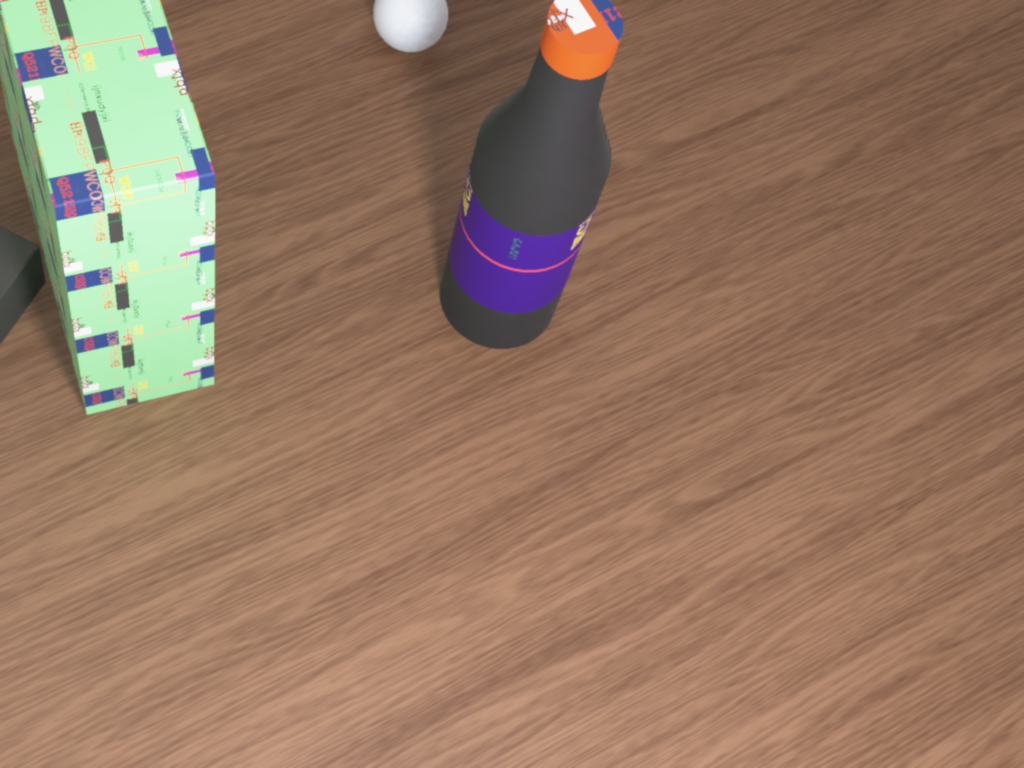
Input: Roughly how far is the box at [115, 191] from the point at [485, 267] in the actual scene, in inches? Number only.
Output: 8.0
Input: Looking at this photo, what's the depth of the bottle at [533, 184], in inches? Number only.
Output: 29.1
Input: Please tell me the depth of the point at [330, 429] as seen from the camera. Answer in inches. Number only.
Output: 33.1
